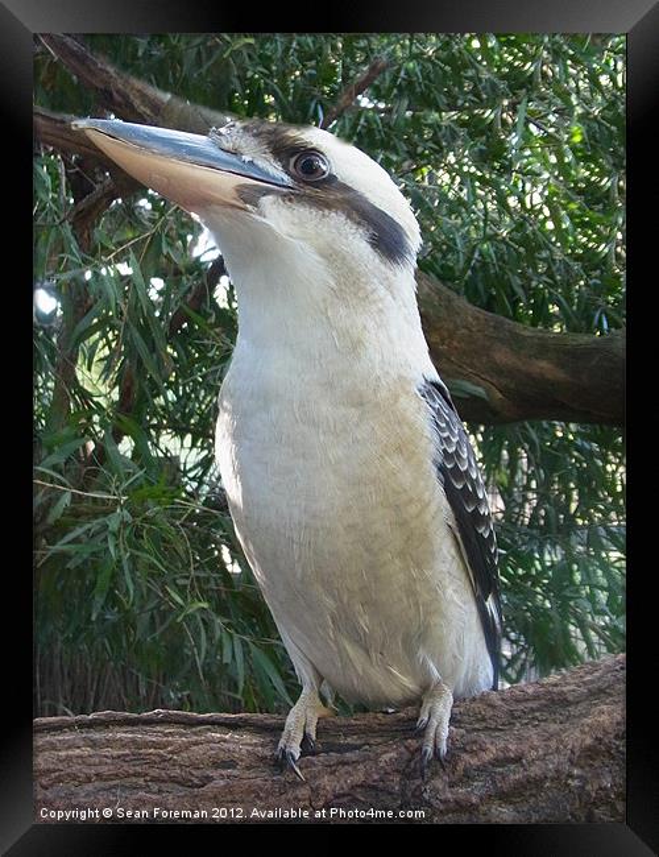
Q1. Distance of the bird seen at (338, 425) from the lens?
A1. 0.580 m

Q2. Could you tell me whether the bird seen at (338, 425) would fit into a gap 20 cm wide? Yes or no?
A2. yes

